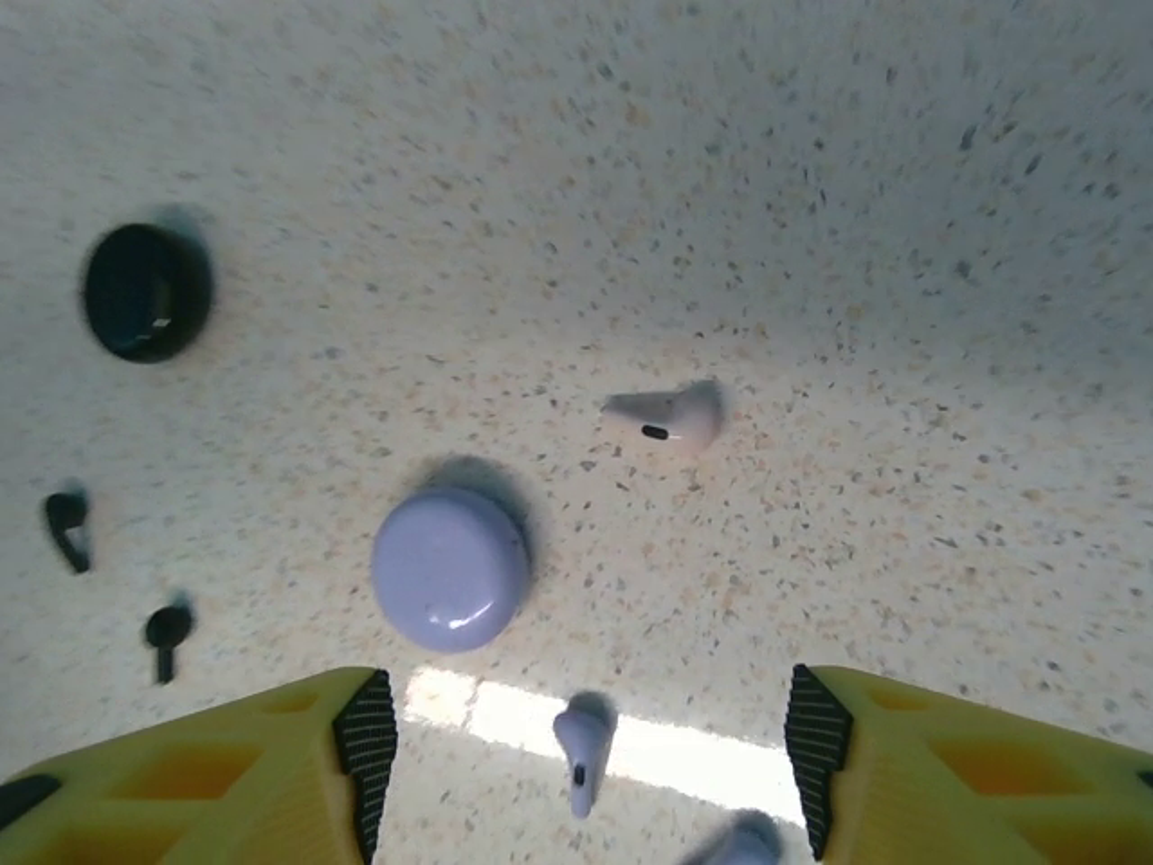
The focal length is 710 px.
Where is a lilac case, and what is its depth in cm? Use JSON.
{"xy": [451, 568], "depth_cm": 20.3}
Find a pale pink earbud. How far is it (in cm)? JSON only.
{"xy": [663, 417], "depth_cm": 19.7}
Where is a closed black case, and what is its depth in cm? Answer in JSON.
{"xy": [146, 291], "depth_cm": 23.8}
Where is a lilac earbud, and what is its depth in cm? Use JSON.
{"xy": [581, 743], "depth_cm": 20.2}
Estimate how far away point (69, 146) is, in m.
0.27
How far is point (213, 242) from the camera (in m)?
0.25
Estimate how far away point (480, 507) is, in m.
0.20
